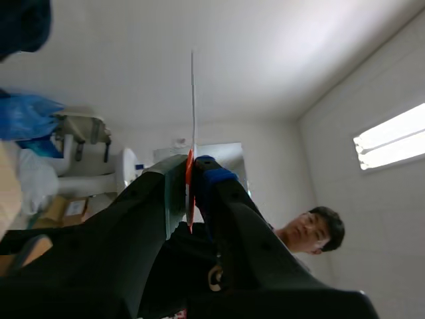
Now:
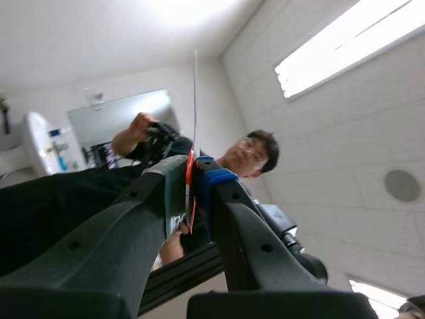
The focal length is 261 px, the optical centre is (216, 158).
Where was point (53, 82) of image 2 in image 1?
[148, 125]
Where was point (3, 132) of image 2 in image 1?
[102, 160]
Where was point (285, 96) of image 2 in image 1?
[362, 167]
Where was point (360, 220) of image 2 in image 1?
out of view
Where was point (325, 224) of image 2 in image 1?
out of view
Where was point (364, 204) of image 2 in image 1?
out of view
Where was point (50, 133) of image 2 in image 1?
[136, 166]
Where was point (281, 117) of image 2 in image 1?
[355, 189]
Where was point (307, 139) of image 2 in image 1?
[382, 217]
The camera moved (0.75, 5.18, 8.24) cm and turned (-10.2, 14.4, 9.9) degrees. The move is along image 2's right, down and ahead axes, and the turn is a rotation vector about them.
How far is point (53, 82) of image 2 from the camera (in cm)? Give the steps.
Match in image 1: (148, 125)
Lens distortion: small
Without the rotation = (148, 125) rotated by (10.2, -14.4, -9.9) degrees = (57, 90)
Parallax in y = 90 - 82 = 8 px, too small to triangulate
Estimated depth: about 202.3 cm
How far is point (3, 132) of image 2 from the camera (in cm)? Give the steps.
Match in image 1: (102, 160)
Lens distortion: small
Without the rotation = (102, 160) rotated by (10.2, -14.4, -9.9) degrees = (9, 139)
Parallax in y = 139 - 132 = 7 px, too small to triangulate
Estimated depth: about 191.4 cm
